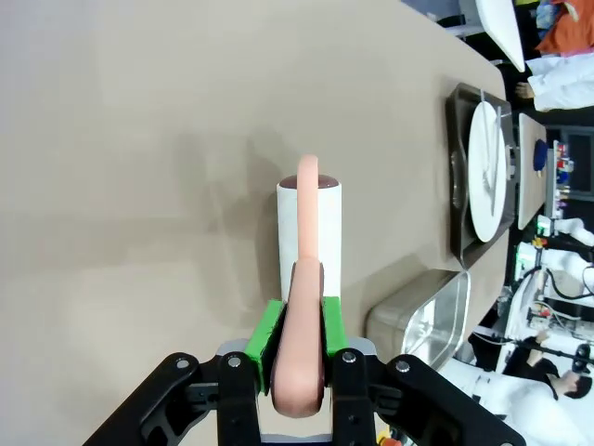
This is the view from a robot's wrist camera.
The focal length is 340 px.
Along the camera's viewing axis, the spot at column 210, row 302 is 224 millimetres out.
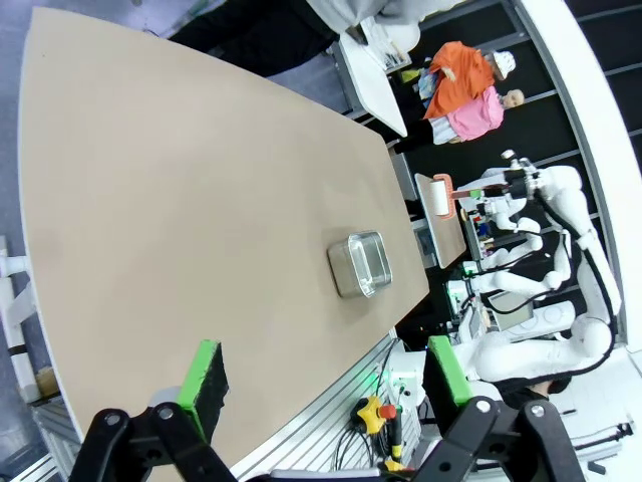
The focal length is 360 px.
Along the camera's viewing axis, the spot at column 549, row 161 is 3634 millimetres out.
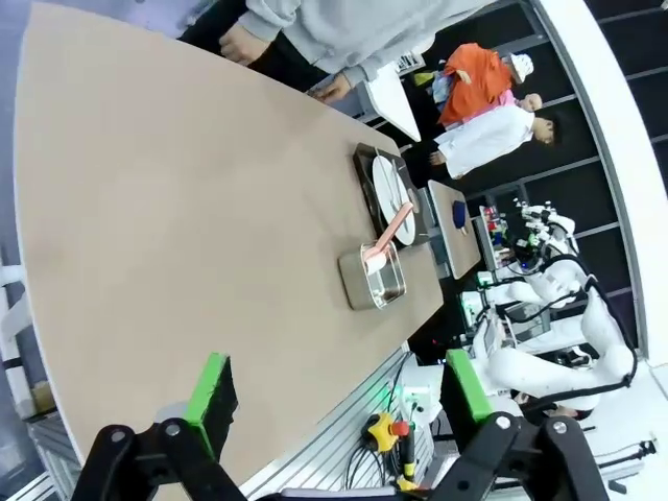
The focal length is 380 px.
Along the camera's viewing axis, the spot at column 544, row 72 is 3499 millimetres out.
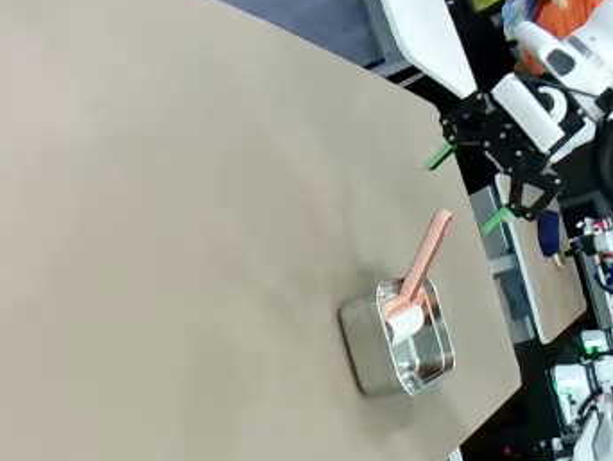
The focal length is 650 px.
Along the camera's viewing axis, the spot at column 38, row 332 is 381 millimetres out.
